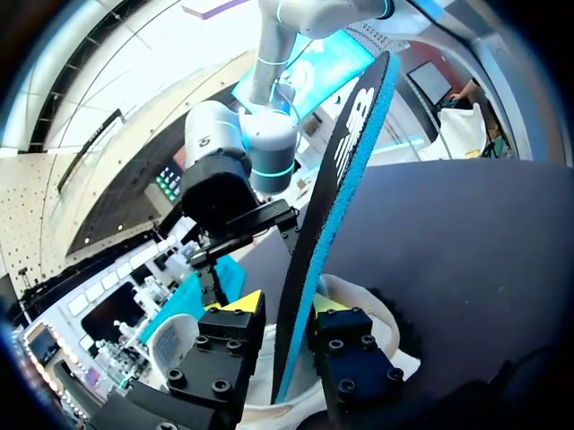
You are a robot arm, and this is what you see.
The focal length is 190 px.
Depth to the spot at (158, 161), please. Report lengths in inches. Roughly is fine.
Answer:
The estimated depth of the spot at (158, 161) from the camera is 212 in.
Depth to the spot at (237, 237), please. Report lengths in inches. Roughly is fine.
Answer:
The estimated depth of the spot at (237, 237) from the camera is 8 in.
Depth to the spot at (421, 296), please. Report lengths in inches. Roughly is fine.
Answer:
The estimated depth of the spot at (421, 296) from the camera is 6 in.
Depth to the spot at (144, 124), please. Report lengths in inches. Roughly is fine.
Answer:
The estimated depth of the spot at (144, 124) from the camera is 155 in.
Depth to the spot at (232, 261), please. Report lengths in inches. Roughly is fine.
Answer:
The estimated depth of the spot at (232, 261) from the camera is 27 in.
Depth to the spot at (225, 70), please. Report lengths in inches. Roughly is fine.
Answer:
The estimated depth of the spot at (225, 70) from the camera is 162 in.
